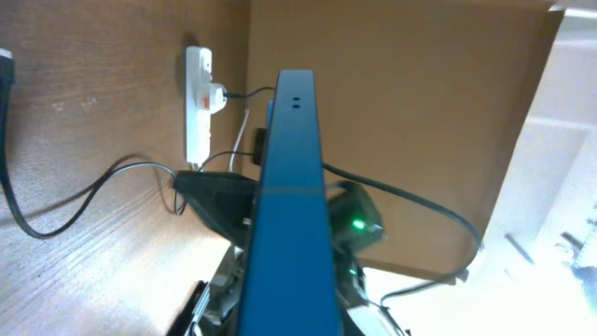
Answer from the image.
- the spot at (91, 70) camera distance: 31.0 cm
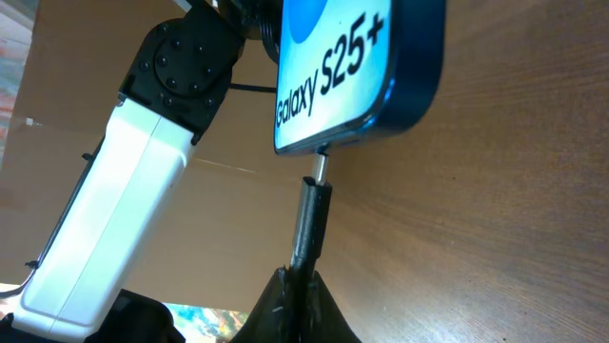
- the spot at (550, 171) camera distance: 27.1 cm
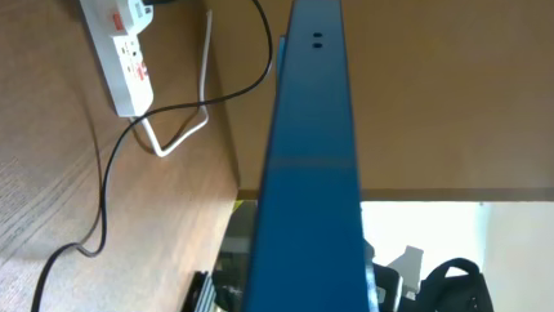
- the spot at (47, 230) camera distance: 40.9 cm
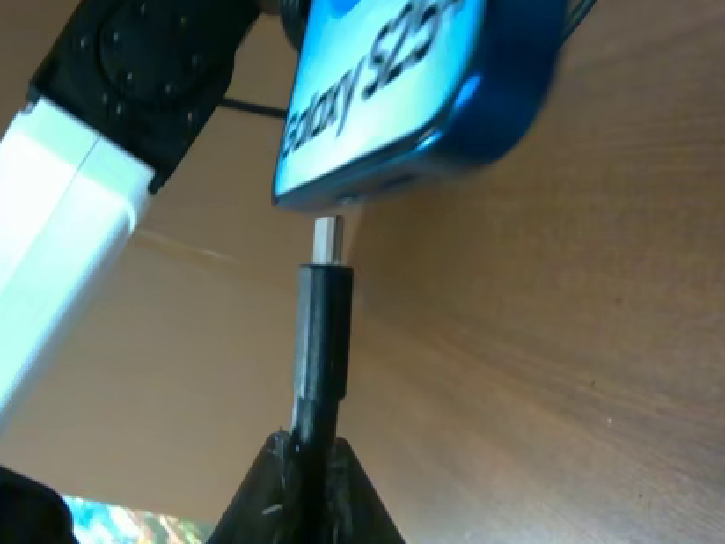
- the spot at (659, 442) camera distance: 33.5 cm
